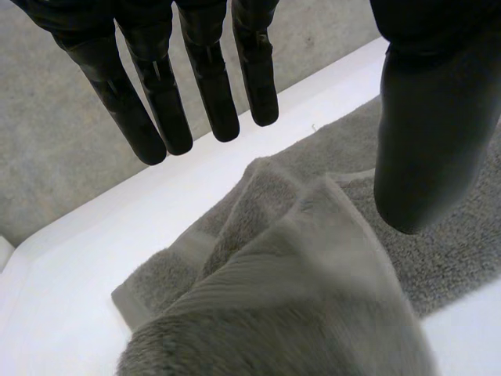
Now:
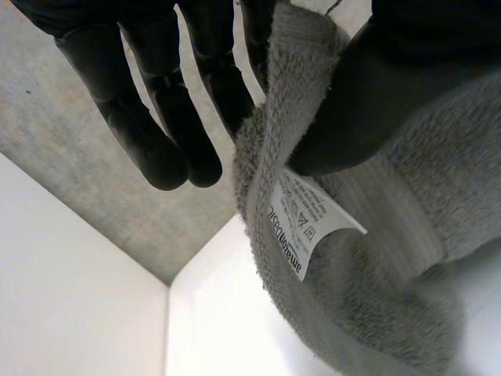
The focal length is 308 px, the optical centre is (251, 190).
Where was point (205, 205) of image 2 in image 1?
[85, 166]
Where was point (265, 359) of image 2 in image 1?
[76, 345]
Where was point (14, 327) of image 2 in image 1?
out of view
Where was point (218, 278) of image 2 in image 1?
[70, 248]
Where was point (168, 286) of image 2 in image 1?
[15, 246]
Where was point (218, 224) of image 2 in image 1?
[95, 190]
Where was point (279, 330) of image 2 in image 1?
[103, 316]
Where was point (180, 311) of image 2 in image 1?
[13, 277]
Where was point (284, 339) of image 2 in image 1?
[105, 326]
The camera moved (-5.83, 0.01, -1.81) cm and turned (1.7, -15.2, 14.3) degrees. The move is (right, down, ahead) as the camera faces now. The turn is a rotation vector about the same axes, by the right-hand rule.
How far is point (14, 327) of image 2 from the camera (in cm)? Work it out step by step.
In image 1: out of view, so can't triangulate
Depth by eye: about 34.4 cm
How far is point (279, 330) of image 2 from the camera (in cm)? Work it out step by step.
In image 1: (103, 316)
Lens distortion: small
Corrected for the turn = (103, 316) rotated by (-1.7, 15.2, -14.3) degrees = (226, 338)
Shift in x = 226 - 279 = -53 px
Pixels from centre = 226 - 251 = -25 px
Depth = (focal length * move right - pixels from centre * move ahead) / shift = (308 * (-5.83) - (-25) * (-1.81)) / (-53) = (-1795.64 - 45.25) / (-53) = -1840.89 / (-53) = 34.7 cm
